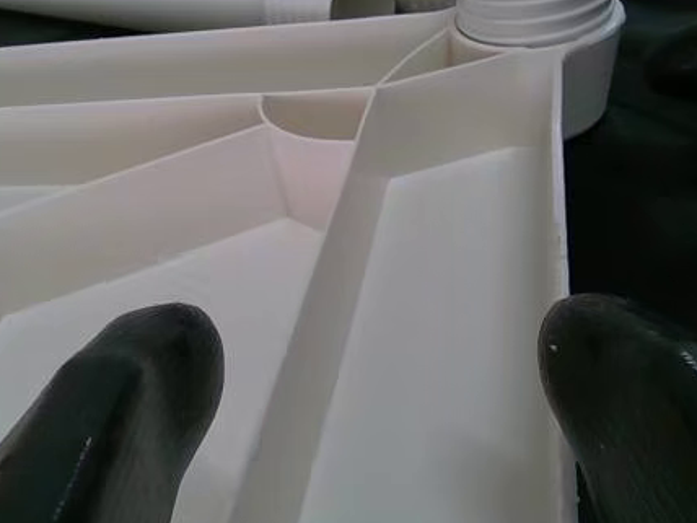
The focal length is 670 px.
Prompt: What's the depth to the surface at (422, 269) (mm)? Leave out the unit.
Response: 187

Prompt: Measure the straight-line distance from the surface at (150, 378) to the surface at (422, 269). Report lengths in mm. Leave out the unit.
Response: 120

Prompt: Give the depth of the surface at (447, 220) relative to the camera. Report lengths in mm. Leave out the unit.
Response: 201

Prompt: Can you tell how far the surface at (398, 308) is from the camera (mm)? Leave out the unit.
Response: 176

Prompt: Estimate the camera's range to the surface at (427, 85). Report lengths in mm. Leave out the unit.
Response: 212

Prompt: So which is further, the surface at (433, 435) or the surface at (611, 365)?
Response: surface at (433, 435)

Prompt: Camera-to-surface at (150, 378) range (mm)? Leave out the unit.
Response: 76

